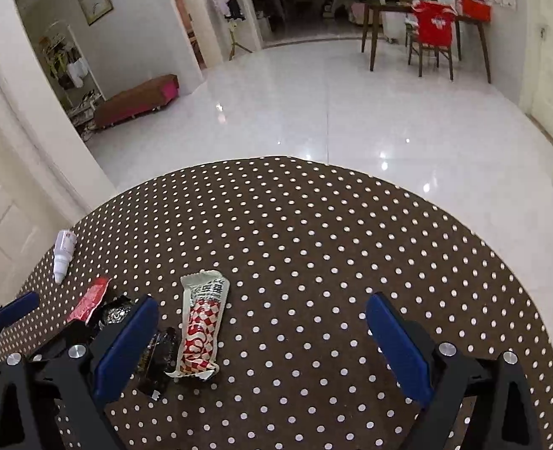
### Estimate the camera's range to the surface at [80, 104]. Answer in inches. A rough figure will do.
I'd say 105 inches.

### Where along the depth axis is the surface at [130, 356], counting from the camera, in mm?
About 72 millimeters.

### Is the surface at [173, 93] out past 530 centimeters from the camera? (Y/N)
N

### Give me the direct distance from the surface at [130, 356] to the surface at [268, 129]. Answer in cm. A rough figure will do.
~183 centimeters

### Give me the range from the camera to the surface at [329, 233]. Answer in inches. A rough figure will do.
7 inches from the camera.

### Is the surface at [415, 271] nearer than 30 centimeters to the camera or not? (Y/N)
Y

